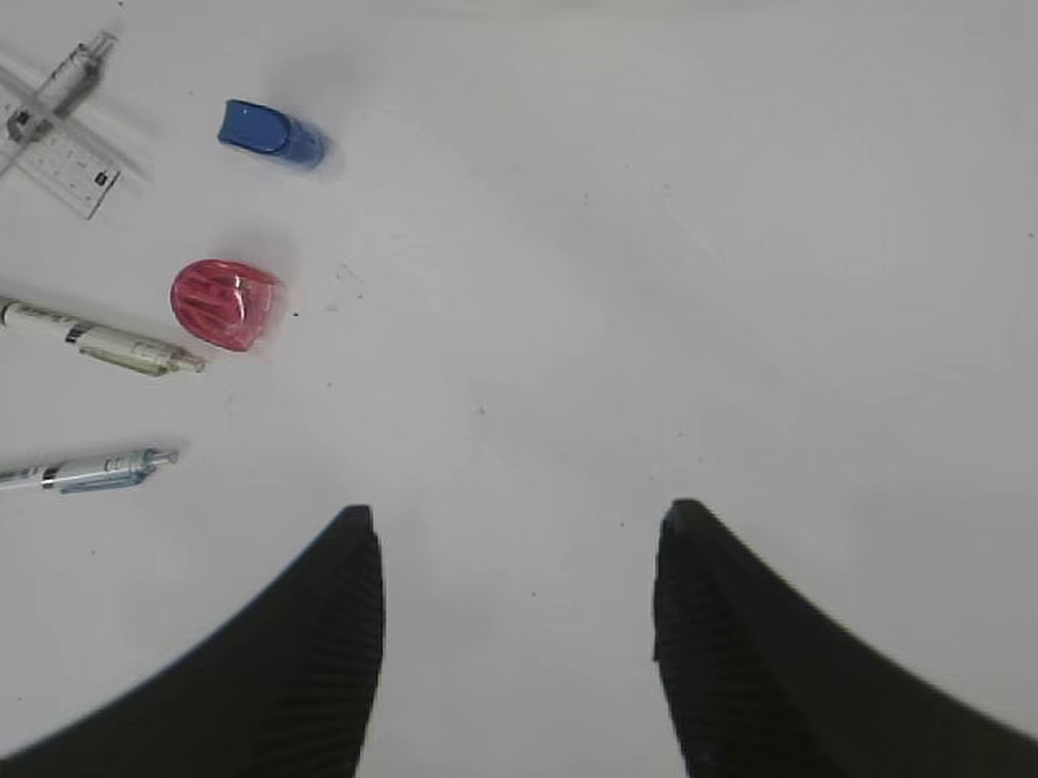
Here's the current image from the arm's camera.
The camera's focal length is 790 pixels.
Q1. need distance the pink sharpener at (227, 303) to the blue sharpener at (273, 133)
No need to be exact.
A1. 8 cm

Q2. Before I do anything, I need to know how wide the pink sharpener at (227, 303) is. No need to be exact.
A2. 4 cm

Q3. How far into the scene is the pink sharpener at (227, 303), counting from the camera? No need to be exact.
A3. 35 cm

